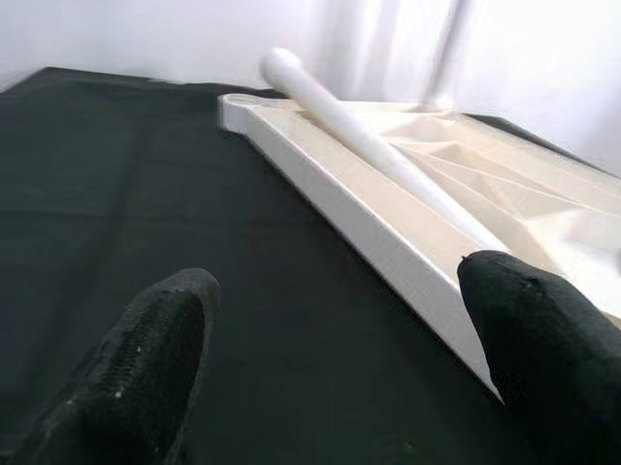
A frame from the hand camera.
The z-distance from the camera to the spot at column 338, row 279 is 9.7 inches.
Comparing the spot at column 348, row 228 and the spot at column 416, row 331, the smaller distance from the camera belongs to the spot at column 416, row 331.
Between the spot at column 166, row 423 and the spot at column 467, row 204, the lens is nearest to the spot at column 166, row 423.
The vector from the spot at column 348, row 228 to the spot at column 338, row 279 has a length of 1.3 inches.
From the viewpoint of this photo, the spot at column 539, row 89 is 31.4 inches away.
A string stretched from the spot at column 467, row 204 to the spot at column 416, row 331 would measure 4.1 inches.
